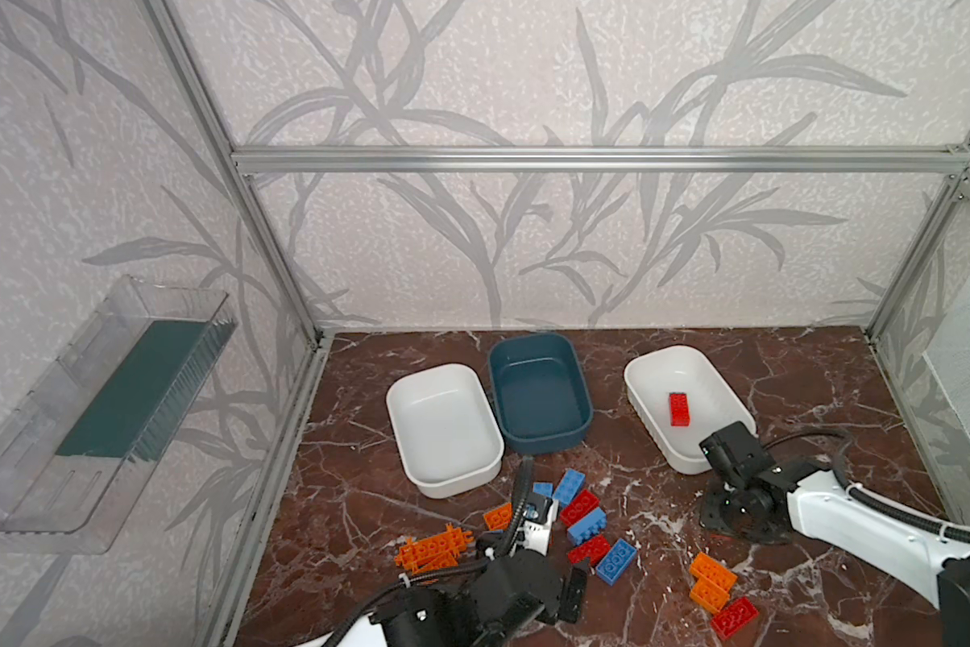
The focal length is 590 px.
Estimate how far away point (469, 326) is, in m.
1.258
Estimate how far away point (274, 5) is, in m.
0.806
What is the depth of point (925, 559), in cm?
49.0
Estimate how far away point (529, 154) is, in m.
0.962
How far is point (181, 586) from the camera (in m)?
0.873
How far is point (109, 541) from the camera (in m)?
0.589
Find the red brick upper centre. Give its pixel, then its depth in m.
(586, 500), 0.964 m
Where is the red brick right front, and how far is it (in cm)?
(727, 621), 84.5 cm
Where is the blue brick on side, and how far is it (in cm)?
(584, 528), 92.5 cm
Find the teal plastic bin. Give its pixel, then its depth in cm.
(544, 392), 109.9 cm
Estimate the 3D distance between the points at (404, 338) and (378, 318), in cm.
8.4
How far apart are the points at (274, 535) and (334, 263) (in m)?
0.512
